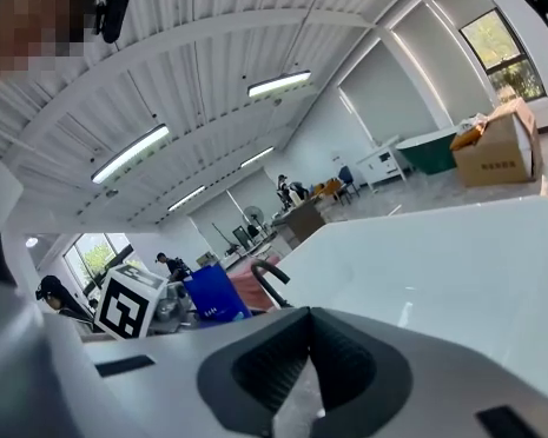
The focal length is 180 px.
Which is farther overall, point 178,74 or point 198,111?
point 198,111

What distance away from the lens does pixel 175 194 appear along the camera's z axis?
4.67 m

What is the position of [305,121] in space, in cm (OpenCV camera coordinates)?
(83.8, -286.5, 478.0)

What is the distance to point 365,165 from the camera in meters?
3.40

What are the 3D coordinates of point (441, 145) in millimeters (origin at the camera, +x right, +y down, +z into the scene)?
(2313, -1087, 1710)

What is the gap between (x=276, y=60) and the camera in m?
2.31

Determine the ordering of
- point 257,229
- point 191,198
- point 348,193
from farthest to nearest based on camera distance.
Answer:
point 257,229
point 191,198
point 348,193

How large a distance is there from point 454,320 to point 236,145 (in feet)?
16.56

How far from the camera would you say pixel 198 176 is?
483.7 cm

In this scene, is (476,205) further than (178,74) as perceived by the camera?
No

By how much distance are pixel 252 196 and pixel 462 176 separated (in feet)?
16.31

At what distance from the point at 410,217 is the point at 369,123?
3.67 meters

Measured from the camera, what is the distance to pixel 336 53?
260.1cm

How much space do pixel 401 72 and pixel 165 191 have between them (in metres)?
5.73

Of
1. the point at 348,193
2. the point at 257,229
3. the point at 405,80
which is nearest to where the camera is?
the point at 405,80

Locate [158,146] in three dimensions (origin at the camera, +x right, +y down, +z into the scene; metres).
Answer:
(-1.996, -1.192, 2.774)

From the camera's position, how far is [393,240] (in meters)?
0.83

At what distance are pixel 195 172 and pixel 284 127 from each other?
2.86m

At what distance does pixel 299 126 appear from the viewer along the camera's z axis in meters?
5.14

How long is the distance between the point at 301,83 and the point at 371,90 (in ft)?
4.95

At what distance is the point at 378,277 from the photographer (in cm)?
101.1

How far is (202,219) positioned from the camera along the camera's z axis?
540.9 centimetres

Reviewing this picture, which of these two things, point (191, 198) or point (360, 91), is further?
point (191, 198)
